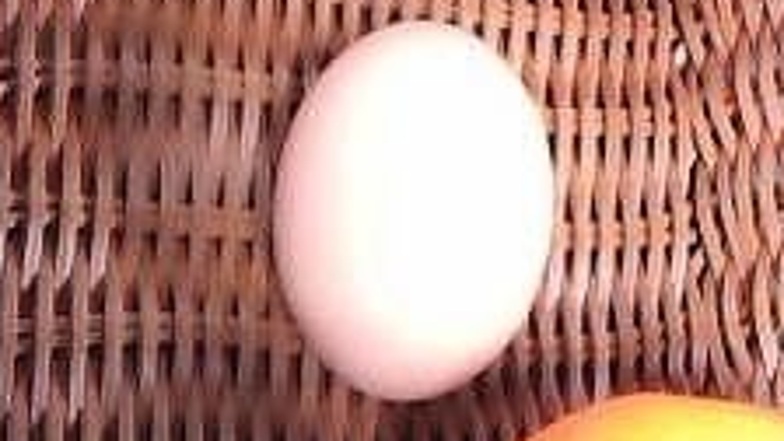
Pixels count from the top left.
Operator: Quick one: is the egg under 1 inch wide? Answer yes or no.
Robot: No.
